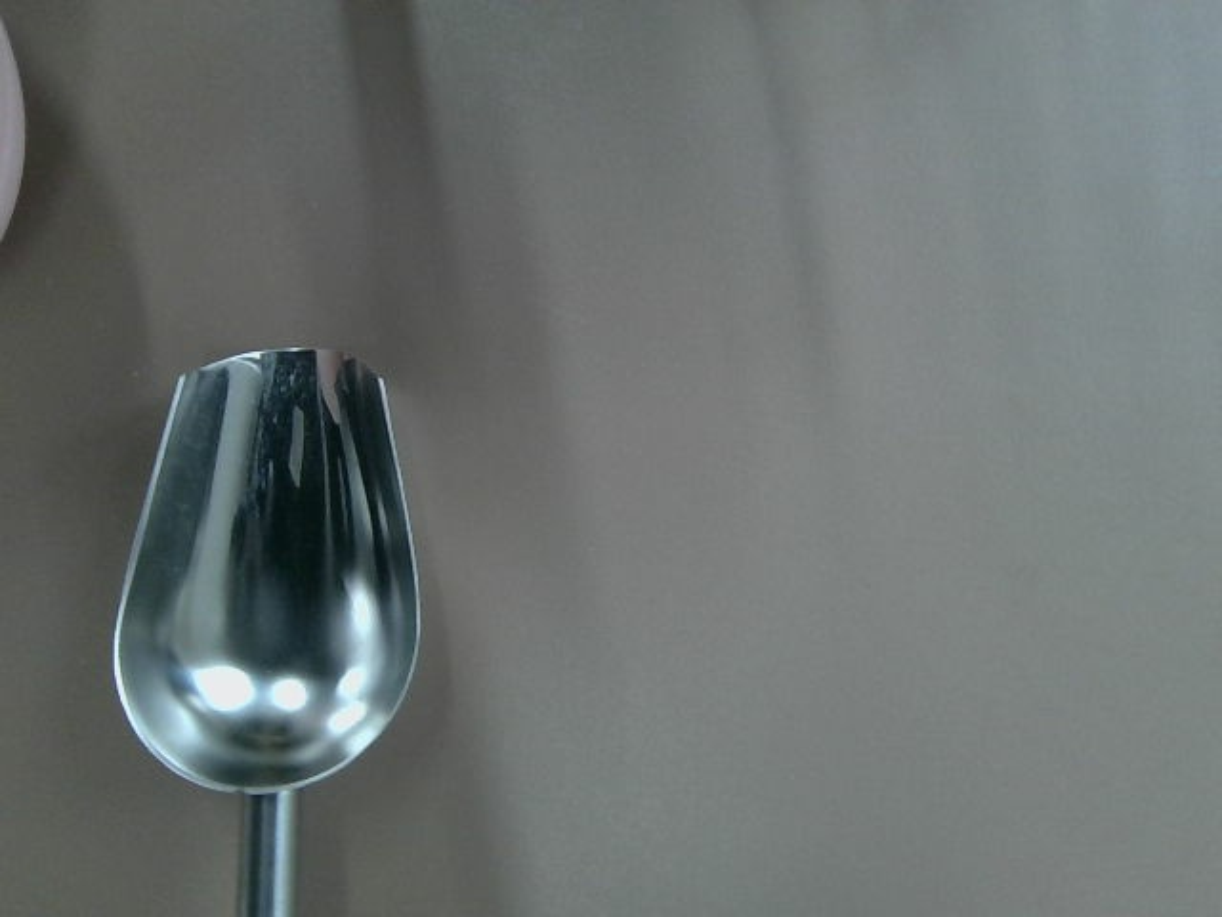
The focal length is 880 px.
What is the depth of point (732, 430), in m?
0.324
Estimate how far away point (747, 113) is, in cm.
32.0
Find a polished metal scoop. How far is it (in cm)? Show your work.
Position in the image: (270, 616)
Edge pixels: (122, 597), (413, 659)
Size in the image = √((413 − 122)² + (659 − 597)²) = 298 px
True size ≈ 9.6 cm
Depth = focal length × true size / size in the image = 880 × 9.6 / 298 = 28.3 cm
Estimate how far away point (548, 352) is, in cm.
32.1
